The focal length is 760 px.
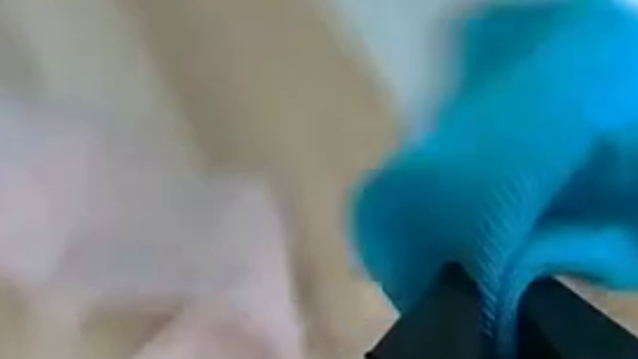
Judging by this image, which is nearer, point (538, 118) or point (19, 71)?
point (538, 118)

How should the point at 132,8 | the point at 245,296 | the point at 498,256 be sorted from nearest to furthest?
the point at 498,256 < the point at 245,296 < the point at 132,8

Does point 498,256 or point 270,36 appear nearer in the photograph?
point 498,256

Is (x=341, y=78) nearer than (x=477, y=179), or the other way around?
(x=477, y=179)

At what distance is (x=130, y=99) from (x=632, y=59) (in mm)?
299

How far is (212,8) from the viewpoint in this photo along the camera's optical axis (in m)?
0.398

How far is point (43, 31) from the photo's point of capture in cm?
39.9

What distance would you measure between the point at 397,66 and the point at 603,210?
236 millimetres

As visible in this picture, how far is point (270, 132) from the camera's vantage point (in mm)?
369

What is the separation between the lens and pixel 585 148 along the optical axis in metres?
0.107

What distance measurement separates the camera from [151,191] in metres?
0.362

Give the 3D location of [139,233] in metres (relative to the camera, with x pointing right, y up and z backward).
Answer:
(-0.077, -0.024, -0.354)

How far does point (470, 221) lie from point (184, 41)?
31.2 cm

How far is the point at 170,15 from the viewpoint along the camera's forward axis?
0.398m

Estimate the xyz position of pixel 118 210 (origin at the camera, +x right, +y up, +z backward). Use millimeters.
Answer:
(-88, -14, -359)

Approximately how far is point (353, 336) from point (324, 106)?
0.366ft

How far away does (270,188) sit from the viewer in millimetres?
358

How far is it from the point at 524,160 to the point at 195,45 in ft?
1.002

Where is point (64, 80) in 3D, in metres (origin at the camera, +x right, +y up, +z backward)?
(-0.119, 0.047, -0.387)

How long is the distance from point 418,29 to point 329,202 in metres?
0.104

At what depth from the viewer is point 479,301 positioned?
9.1 cm

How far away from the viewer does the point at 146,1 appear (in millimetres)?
402

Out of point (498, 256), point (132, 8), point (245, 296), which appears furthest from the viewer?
point (132, 8)
